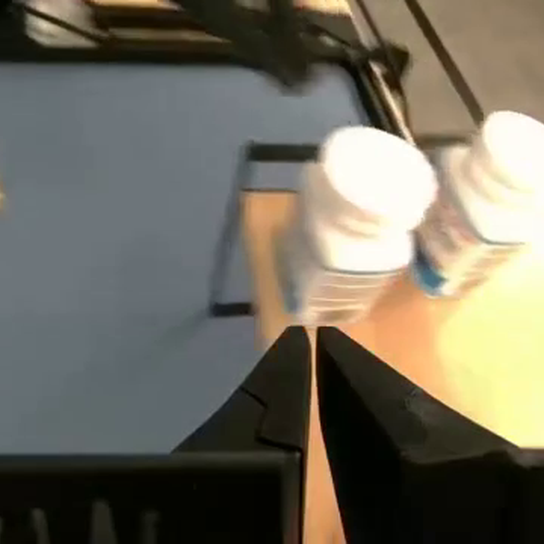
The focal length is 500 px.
> If something were placed exactly halfway between the bottle at pixel (x=508, y=174) and the white cap at pixel (x=377, y=168), would it appear to the left of the bottle at pixel (x=508, y=174)?
Yes
> To centre the white cap at pixel (x=377, y=168), which direction would be productive to pan, right or left?
Right
> Suppose the image is cut in two down the middle and only the right piece is saved. Is the bottle at pixel (x=508, y=174) in the saved piece?
Yes
